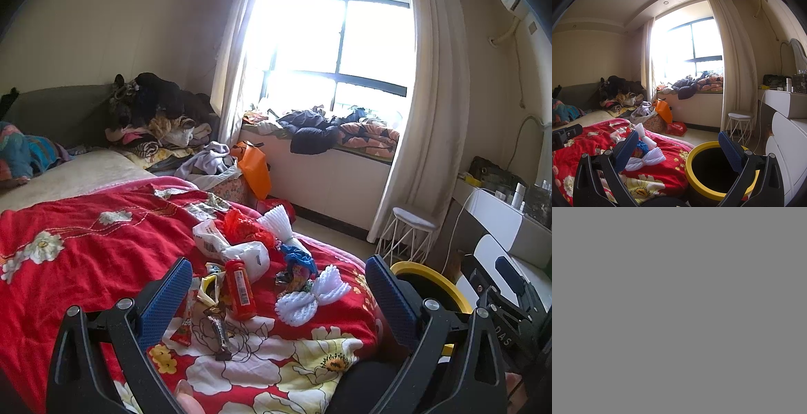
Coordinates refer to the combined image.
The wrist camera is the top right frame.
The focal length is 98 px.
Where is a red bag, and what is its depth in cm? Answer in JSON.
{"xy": [676, 128], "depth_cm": 160.5}
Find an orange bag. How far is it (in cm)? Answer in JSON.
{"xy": [663, 111], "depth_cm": 168.0}
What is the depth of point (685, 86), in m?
1.667
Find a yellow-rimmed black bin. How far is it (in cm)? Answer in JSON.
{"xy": [689, 161], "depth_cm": 26.9}
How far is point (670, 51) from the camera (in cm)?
257.5
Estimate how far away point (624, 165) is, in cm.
6.9
